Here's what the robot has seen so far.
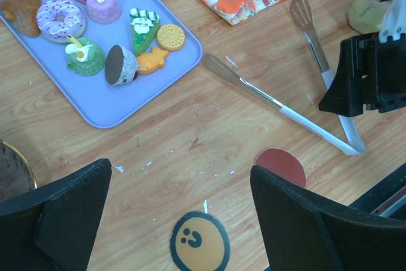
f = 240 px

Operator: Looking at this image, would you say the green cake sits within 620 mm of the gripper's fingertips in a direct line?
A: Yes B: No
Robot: A: Yes
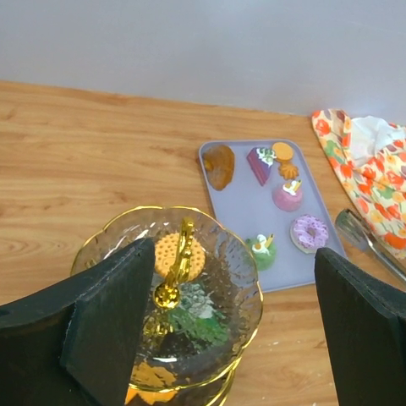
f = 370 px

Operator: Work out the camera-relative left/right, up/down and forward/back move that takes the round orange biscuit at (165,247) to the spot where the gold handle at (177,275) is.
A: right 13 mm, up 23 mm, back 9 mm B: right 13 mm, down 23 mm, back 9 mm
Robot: B: right 13 mm, down 23 mm, back 9 mm
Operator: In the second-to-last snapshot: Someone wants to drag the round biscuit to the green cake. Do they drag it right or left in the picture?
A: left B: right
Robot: A: left
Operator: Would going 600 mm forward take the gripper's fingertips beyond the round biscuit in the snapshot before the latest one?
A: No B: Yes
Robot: B: Yes
